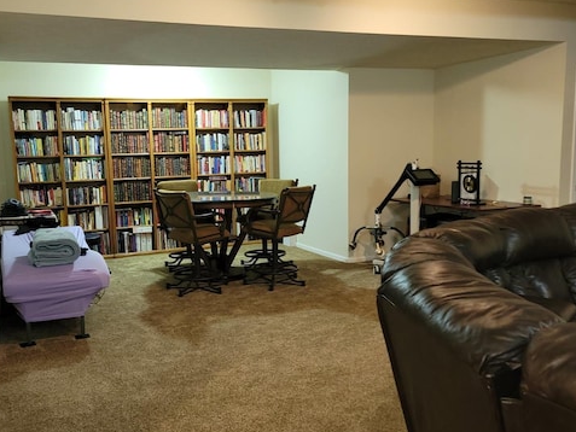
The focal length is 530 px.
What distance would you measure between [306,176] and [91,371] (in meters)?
4.01

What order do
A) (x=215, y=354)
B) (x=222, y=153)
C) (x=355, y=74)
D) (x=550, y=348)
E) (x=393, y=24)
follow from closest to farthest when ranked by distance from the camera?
(x=550, y=348) → (x=215, y=354) → (x=393, y=24) → (x=355, y=74) → (x=222, y=153)

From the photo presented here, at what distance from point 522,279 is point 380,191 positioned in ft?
10.4

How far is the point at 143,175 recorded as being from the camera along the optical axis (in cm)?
638

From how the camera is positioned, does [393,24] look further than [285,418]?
Yes

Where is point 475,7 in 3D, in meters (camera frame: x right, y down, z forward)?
(1.43, -1.60, 4.18)

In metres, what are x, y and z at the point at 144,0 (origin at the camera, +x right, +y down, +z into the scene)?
(-0.88, -1.31, 3.20)

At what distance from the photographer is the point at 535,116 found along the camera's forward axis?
4899mm

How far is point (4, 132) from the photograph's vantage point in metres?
5.82

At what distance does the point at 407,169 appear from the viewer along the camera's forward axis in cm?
510

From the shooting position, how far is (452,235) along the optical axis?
241cm

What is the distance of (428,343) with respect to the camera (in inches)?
58.5

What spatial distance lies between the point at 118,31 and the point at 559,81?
363 cm

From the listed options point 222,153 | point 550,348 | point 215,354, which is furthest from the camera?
point 222,153

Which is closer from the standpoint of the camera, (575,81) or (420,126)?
(575,81)

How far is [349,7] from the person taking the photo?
376cm

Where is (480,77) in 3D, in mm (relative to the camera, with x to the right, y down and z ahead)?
(1901, -1373, 5411)

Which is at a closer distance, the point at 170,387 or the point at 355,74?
the point at 170,387

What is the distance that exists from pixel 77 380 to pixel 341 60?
365cm

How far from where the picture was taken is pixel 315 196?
635 centimetres

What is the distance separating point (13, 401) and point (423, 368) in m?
2.14

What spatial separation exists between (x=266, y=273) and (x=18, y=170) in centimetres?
304

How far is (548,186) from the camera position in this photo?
4.85 metres
